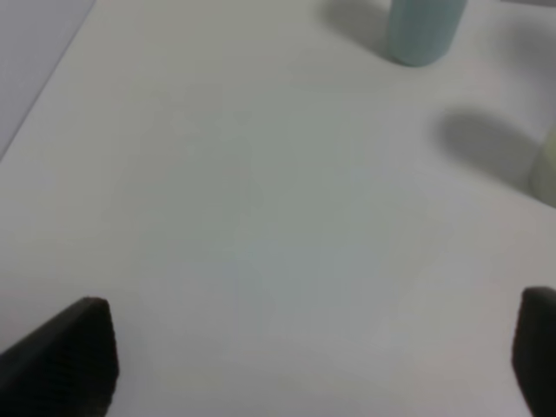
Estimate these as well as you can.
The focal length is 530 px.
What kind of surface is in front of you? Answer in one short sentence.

It is a plain, smooth, whitish surface.

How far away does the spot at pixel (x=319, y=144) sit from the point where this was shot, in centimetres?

41.4cm

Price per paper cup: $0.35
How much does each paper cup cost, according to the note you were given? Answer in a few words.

$0.35 per cup

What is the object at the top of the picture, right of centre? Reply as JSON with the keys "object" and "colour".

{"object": "cup-like container, partly out of view", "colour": "pale blue-green"}

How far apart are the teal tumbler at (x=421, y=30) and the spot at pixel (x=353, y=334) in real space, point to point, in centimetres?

26.4cm

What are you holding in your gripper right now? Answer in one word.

Nothing

